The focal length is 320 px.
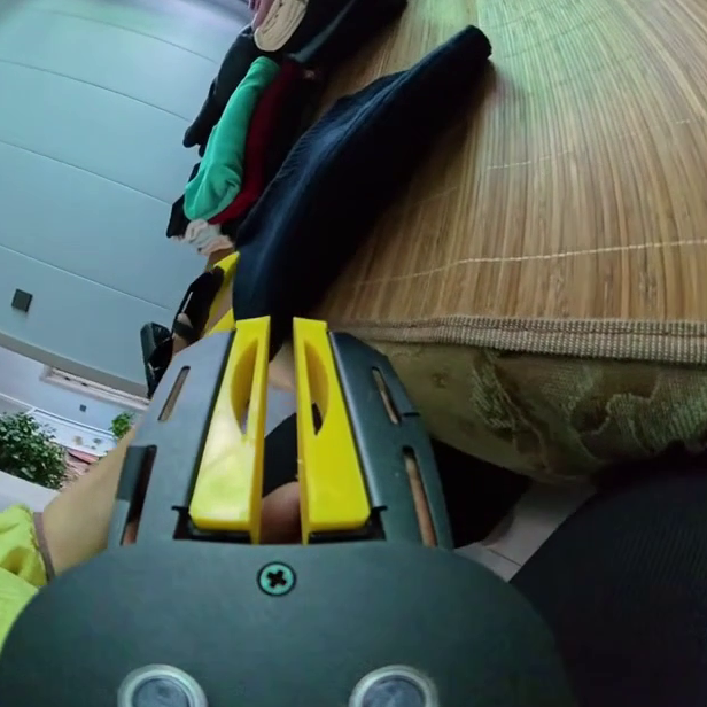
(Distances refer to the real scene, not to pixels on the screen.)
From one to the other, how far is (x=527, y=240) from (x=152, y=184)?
1.693 metres

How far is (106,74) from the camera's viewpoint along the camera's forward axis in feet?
3.157

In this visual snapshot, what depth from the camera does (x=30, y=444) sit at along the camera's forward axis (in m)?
1.495

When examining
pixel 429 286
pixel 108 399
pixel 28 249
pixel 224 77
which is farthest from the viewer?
pixel 108 399

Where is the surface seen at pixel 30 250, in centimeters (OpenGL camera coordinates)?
(-146.3, 47.3, -92.7)

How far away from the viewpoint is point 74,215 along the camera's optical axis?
40.60 inches

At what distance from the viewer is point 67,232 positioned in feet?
3.359

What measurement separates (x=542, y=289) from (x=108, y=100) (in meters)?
2.040

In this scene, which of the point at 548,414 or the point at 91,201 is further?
the point at 91,201

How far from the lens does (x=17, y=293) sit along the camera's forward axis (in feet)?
3.007

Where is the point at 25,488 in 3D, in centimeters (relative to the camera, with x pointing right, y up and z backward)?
(-175.7, -80.7, -106.6)

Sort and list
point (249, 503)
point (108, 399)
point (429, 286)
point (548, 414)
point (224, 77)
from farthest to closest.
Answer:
point (108, 399), point (224, 77), point (429, 286), point (548, 414), point (249, 503)

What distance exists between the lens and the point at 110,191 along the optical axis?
43.91 inches

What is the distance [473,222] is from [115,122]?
1877 mm

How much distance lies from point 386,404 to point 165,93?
6.677ft

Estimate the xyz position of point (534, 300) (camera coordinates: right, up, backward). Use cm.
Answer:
(8.7, 2.4, -14.2)

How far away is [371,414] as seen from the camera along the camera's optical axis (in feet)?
0.274

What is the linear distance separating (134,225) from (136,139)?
1.592 feet

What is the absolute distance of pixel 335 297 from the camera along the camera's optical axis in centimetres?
28.1

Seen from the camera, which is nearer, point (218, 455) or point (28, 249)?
point (218, 455)

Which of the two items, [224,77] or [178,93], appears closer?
[224,77]

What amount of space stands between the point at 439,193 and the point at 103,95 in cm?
196.8

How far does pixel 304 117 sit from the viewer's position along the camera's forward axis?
574 millimetres
